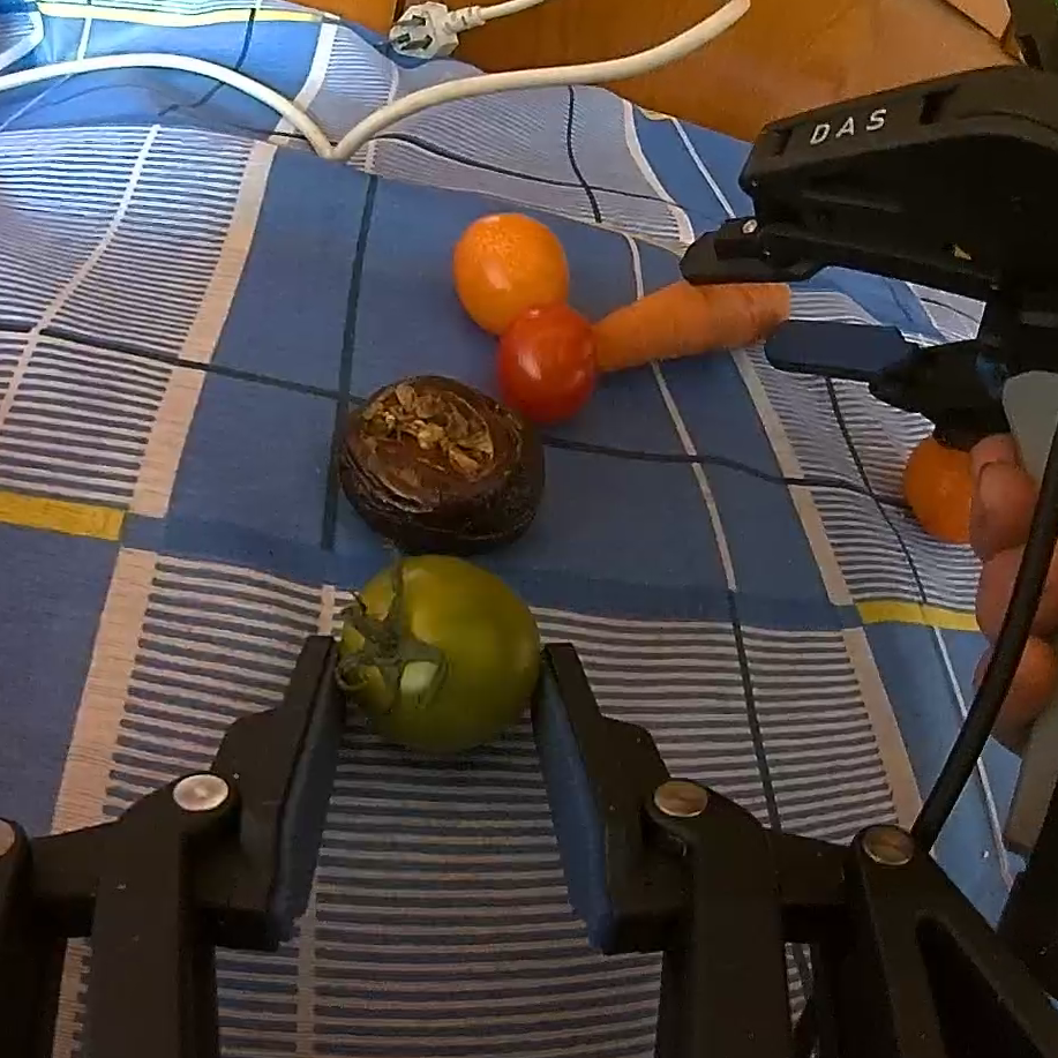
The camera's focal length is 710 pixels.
estimated width of the green tomato located at (441, 651): 3.0 cm
gripper opening for the red tomato located at (550, 354): 2.5 cm
less depth (the carrot vs the dark brown round fruit located at (435, 464)): the dark brown round fruit
